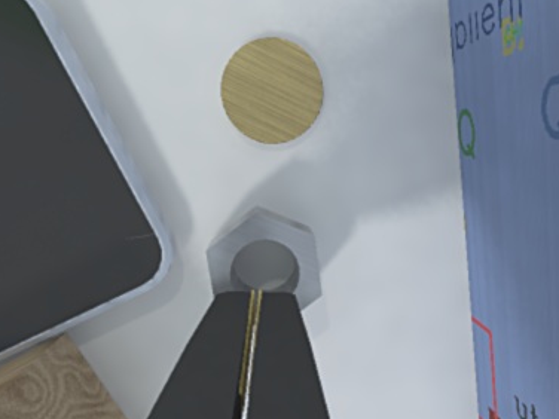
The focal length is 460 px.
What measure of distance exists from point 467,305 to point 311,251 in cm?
5.2

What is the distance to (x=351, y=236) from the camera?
0.121m

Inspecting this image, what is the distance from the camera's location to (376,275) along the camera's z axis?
4.83 inches

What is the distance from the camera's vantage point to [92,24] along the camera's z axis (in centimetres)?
11.2

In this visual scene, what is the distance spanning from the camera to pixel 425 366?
4.99 inches

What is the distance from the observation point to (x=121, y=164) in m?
0.109

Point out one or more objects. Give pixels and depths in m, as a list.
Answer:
- coin [271, 89]: 0.114 m
- nut [272, 231]: 0.106 m

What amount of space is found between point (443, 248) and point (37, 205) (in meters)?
0.102

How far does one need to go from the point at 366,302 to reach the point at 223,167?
0.053m

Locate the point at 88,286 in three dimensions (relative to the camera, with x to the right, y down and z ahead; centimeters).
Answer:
(-4.6, 1.9, 11.1)

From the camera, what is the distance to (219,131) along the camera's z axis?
116 millimetres

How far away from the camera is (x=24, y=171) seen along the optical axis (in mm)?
108

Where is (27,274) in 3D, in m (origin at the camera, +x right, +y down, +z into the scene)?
(-0.059, 0.015, 0.110)

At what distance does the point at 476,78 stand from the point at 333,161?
3.8cm

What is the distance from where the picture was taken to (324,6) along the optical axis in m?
0.114
